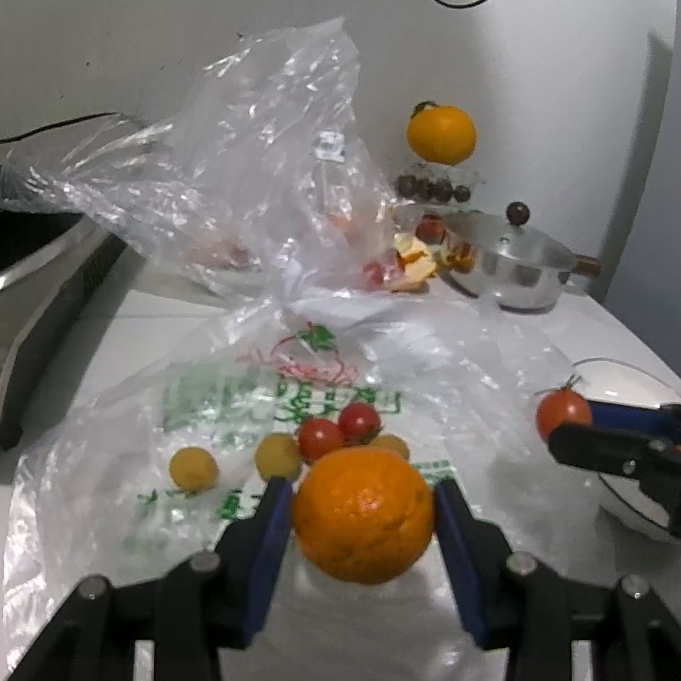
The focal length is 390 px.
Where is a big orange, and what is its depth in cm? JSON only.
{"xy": [361, 507], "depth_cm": 10.2}
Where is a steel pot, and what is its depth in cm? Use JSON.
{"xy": [521, 265], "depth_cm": 35.8}
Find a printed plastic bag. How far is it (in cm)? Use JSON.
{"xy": [261, 166], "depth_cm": 26.6}
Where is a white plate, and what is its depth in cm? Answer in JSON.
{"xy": [606, 380], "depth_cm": 29.2}
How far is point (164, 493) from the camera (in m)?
0.191
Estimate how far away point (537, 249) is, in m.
0.419
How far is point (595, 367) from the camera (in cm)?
28.9
